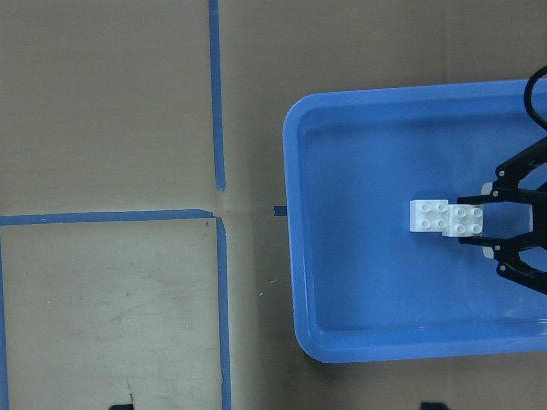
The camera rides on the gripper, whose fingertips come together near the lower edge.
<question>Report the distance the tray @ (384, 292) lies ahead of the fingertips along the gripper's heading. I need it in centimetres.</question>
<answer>32 cm.</answer>
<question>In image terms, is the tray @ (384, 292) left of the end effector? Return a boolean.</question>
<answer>False</answer>
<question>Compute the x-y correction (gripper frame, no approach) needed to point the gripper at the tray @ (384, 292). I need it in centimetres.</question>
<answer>14 cm right; 3 cm down.</answer>
